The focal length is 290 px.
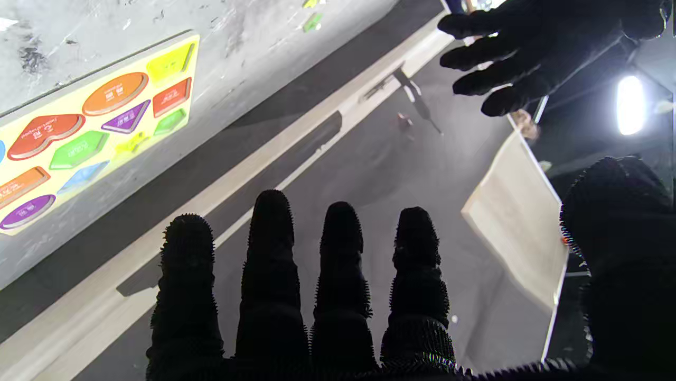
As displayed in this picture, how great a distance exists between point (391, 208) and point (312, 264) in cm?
27.5

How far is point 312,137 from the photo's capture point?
702 millimetres

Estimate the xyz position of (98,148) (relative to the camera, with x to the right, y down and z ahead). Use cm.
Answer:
(-24.3, -4.7, 29.6)

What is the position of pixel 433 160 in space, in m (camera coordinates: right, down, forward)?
(0.314, -0.104, 0.909)

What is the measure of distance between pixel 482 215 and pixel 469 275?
0.718 ft

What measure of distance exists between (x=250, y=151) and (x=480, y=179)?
801 mm

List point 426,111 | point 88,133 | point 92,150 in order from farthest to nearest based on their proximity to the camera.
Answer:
point 426,111, point 92,150, point 88,133

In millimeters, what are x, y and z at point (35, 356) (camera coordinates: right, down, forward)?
(-415, 226, 390)

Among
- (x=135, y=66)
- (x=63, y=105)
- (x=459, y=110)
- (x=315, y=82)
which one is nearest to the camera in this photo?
(x=63, y=105)

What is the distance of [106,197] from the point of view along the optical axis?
41.7cm

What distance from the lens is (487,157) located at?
105.9 cm

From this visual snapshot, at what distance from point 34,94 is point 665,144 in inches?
172.92

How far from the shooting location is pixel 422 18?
1.028m

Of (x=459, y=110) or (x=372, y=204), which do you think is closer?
(x=372, y=204)

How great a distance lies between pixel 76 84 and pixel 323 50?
0.569 meters

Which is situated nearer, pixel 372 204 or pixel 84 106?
pixel 84 106

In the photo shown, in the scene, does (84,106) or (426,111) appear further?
(426,111)

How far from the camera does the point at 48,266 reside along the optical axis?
16.43 inches

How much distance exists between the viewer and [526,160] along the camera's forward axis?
3.929 ft

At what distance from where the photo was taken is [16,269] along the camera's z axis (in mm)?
375

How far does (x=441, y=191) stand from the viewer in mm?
897

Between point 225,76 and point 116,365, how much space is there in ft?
1.522

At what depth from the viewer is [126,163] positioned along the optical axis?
0.378m
